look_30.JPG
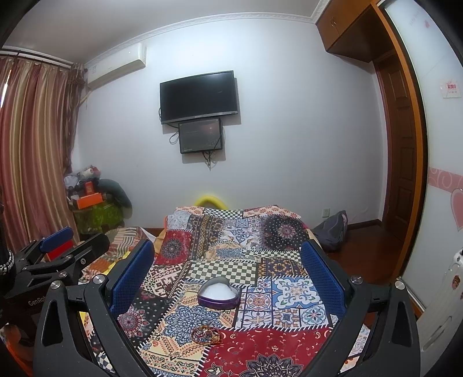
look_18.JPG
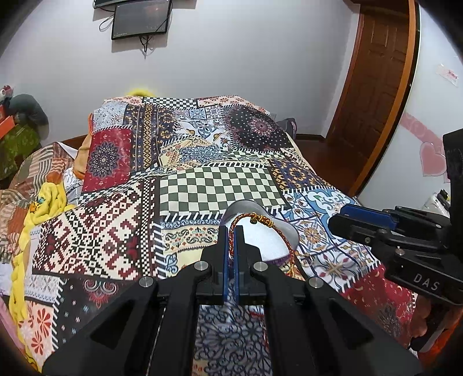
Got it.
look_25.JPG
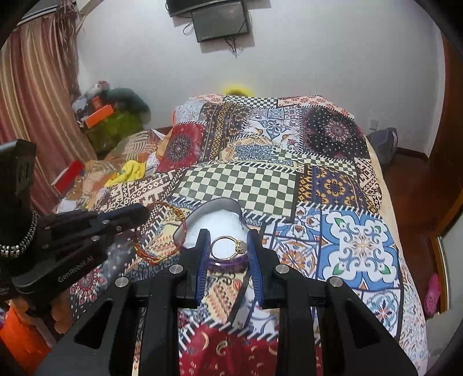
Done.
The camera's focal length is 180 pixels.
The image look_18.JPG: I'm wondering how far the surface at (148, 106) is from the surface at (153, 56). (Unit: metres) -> 0.75
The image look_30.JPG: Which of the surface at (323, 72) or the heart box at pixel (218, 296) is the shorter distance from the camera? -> heart box at pixel (218, 296)
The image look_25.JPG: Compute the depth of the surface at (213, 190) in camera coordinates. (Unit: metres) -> 0.31
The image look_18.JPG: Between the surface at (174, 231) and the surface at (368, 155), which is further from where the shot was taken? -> surface at (368, 155)
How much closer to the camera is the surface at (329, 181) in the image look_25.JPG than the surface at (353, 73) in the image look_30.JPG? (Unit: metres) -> 1.00
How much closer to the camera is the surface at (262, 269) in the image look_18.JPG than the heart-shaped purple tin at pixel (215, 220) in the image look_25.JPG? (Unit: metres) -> 0.17
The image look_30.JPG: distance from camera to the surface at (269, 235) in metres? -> 0.88
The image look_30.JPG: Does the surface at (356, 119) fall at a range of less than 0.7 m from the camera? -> Nope.
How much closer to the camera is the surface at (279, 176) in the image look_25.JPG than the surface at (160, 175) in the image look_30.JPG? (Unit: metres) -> 1.43
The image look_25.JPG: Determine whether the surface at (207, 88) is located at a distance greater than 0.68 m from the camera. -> Yep.
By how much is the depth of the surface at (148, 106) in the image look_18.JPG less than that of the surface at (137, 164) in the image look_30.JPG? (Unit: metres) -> 1.14
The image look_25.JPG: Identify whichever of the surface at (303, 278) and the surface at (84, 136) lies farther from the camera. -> surface at (84, 136)
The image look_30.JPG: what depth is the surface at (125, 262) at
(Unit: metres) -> 0.09
